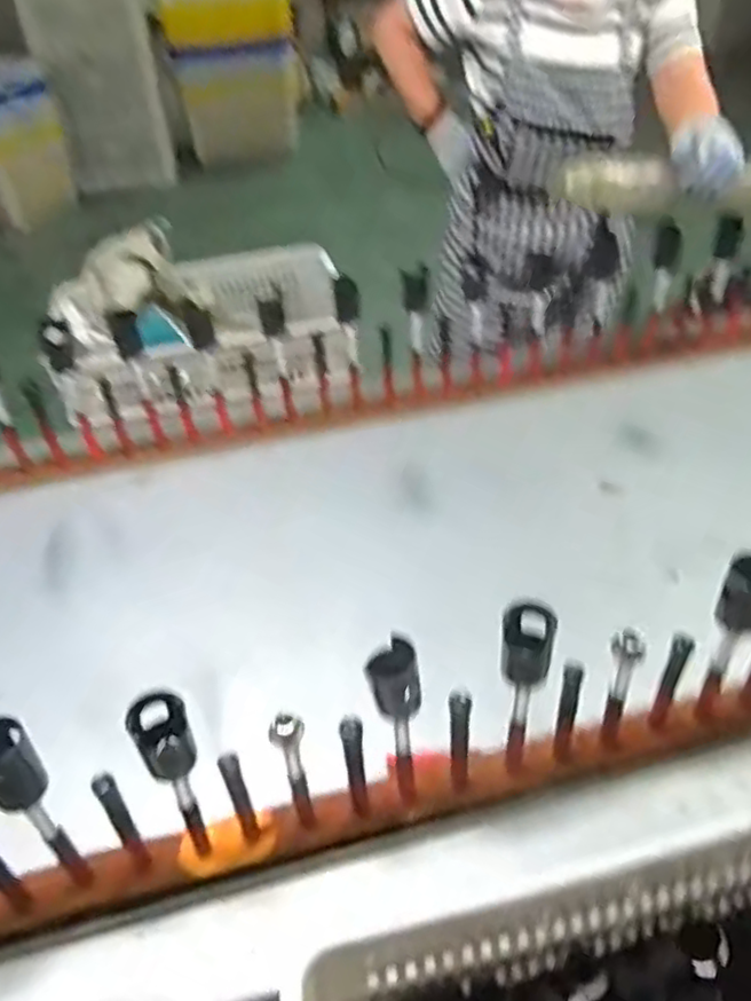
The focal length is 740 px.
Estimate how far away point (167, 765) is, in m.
0.59
